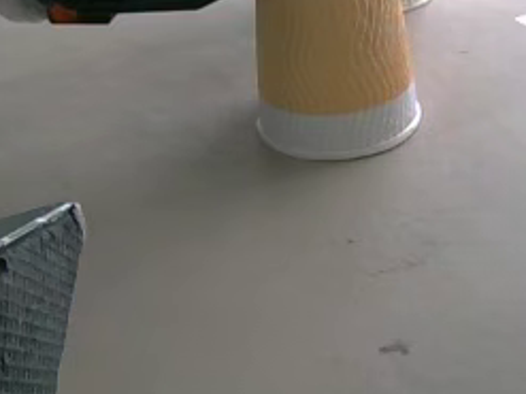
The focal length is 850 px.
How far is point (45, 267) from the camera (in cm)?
9.1
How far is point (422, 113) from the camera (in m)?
0.376
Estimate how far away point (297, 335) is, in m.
0.265
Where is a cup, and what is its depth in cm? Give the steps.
Pixel: (337, 79)
Endpoints: (256, 36), (405, 33)
Apparent span = √((405 - 256)² + (36 - 33)²) = 149 px
Physical span ≈ 6.0 cm
Depth = focal length × physical span / apparent span = 850 × 6.0 / 149 = 34.2 cm
